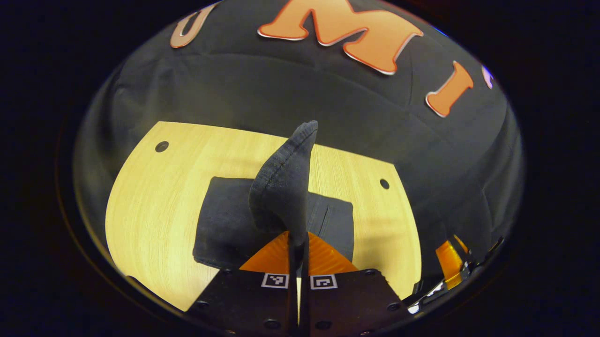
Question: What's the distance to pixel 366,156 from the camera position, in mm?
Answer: approx. 596mm

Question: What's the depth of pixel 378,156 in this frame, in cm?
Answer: approx. 59.4cm

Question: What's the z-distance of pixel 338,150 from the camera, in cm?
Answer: approx. 56.9cm

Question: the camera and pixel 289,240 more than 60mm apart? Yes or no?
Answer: yes

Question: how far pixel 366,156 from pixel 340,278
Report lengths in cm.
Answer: approx. 61.3cm

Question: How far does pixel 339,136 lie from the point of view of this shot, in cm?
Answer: approx. 51.0cm

